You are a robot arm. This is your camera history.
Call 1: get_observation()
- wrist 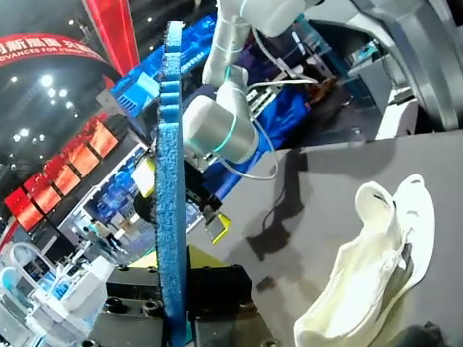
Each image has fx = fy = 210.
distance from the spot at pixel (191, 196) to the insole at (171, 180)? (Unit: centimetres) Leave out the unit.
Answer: 24
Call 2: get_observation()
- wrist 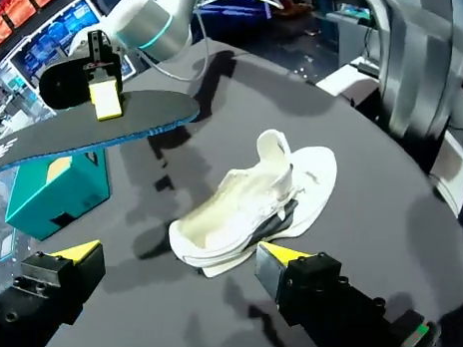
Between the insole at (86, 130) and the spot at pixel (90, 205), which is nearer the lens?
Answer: insole at (86, 130)
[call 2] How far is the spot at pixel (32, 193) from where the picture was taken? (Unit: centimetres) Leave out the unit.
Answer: 45
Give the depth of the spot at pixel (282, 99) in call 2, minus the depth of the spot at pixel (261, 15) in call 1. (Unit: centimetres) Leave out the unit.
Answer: 16
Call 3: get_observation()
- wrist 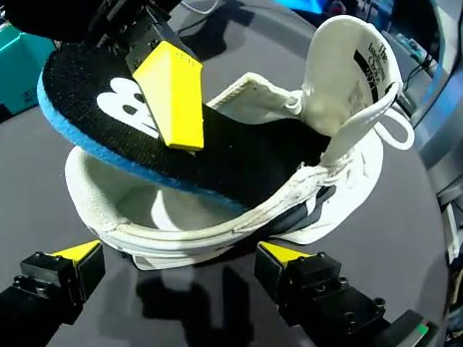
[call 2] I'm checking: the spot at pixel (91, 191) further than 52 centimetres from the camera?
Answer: no
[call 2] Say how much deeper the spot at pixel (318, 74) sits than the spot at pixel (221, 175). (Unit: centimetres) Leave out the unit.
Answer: 136
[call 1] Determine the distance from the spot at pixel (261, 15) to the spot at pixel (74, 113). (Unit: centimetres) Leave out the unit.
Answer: 649
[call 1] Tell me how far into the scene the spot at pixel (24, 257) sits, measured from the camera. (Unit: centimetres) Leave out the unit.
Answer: 324
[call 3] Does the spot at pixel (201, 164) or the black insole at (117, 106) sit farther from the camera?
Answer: spot at pixel (201, 164)
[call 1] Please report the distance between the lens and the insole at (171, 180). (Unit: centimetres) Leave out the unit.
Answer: 6
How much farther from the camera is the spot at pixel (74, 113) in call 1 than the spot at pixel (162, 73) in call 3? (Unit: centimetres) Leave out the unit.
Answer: 465
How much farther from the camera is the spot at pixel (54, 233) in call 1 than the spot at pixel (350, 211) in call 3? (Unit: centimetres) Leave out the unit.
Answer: 422
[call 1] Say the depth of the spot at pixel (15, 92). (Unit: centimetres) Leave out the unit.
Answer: 246
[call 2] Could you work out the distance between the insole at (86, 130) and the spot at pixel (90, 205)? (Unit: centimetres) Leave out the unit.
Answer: 39
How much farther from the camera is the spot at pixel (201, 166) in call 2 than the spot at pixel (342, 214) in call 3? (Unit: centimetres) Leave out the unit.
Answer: 28
